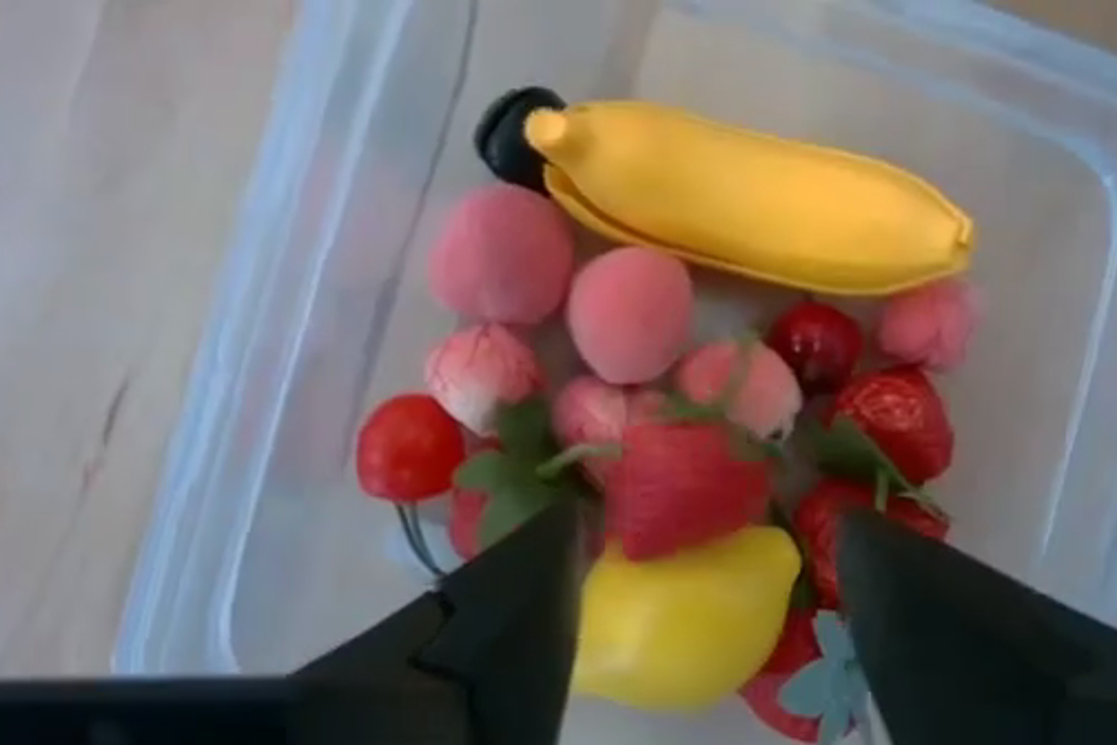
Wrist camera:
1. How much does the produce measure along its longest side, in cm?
I'd guess 3.4 cm.
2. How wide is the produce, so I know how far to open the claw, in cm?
Around 2.4 cm, I'd say.
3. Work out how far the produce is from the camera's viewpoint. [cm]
Depth: 14.2 cm.
